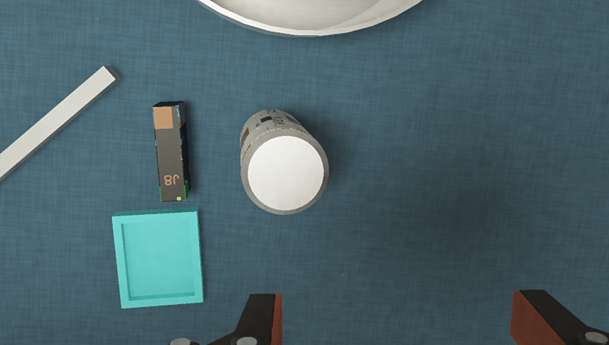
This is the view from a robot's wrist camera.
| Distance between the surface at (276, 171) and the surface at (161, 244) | 178mm |
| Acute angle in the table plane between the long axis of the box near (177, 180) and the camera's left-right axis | 88° |
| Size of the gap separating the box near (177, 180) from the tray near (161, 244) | 17mm |
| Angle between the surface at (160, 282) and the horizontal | 0° |
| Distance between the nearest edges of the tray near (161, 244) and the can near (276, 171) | 58mm |
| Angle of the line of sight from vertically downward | 14° |
